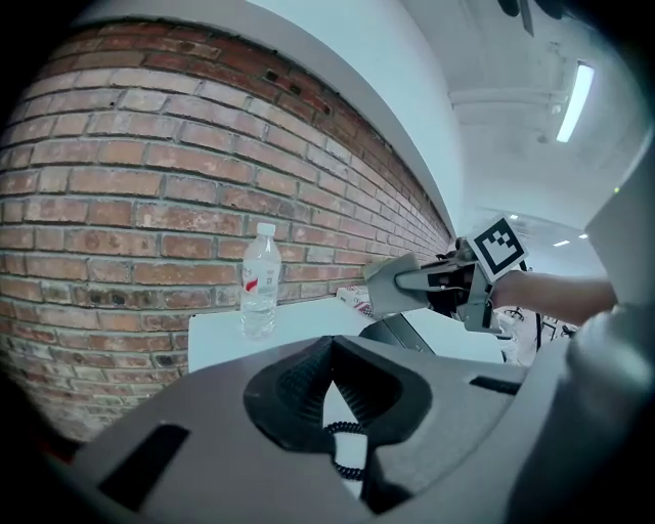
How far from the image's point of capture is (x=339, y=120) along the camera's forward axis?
0.41 metres

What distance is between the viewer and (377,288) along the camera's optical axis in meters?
0.27

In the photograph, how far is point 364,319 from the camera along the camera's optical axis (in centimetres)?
46.1

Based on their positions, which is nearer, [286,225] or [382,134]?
[286,225]

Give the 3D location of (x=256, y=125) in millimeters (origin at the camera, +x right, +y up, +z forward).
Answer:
(-173, 325, 277)

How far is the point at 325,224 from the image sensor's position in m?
0.49

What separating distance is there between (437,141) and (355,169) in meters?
0.73

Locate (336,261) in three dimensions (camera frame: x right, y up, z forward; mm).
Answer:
(26, 0, 561)

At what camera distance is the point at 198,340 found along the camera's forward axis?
223 millimetres

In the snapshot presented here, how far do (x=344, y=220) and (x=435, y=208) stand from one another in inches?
51.70

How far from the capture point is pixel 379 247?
2.428 ft

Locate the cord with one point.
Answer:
[349,474]

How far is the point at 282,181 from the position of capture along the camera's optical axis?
1.195 ft

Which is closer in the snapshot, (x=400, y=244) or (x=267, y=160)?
(x=267, y=160)

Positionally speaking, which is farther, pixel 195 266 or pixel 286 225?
pixel 286 225

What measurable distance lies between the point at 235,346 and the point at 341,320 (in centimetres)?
28.2

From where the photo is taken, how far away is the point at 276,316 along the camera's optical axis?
0.38 metres

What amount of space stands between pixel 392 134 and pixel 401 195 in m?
0.36
